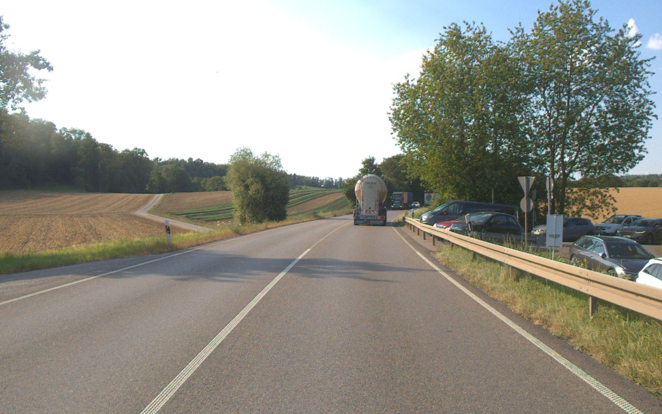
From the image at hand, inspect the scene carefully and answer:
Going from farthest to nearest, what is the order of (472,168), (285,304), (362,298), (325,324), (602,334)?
(472,168) → (362,298) → (285,304) → (325,324) → (602,334)

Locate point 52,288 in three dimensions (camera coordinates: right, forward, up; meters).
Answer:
(-5.03, 11.42, -1.40)

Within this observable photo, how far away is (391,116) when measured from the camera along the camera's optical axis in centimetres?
4554

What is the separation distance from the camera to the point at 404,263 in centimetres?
1686

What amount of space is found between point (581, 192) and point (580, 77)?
1047 centimetres

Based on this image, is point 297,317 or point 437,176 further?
point 437,176

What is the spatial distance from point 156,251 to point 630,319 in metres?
16.2

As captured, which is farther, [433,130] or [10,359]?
[433,130]

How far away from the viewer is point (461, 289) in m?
11.7

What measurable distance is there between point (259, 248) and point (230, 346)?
14690 millimetres

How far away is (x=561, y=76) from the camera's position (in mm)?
43439

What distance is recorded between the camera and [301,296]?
1049 cm

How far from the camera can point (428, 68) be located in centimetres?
4240

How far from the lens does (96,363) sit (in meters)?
6.11

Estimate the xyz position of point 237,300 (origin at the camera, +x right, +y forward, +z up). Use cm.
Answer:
(-148, 990, -141)

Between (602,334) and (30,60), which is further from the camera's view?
(30,60)

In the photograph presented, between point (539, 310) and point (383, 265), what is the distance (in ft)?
23.8

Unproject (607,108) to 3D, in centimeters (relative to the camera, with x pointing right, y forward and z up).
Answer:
(1757, 3886, 593)

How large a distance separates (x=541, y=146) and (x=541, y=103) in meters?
3.30

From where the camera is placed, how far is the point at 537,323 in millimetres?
8319

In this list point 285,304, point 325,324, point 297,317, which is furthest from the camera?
point 285,304

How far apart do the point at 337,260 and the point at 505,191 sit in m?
29.4

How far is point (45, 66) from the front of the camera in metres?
21.4
